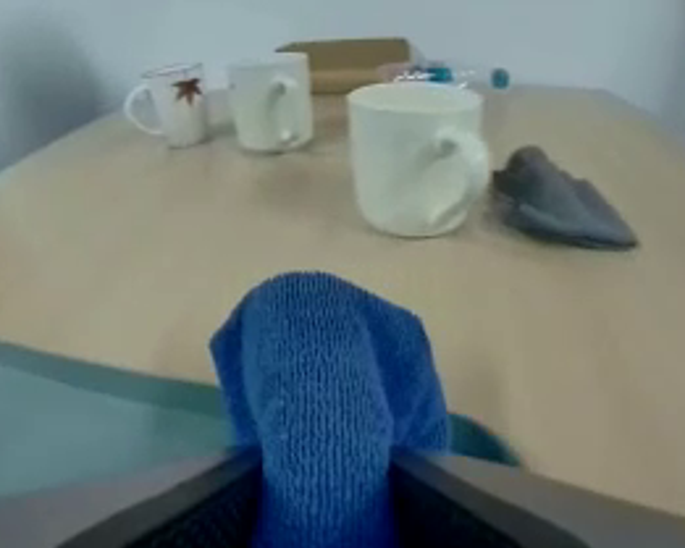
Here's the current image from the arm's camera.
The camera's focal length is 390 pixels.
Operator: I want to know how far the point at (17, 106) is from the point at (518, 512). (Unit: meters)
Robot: 1.247 metres.
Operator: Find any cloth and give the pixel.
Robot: (321, 410)
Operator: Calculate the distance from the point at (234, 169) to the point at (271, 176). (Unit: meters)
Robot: 0.049 metres.
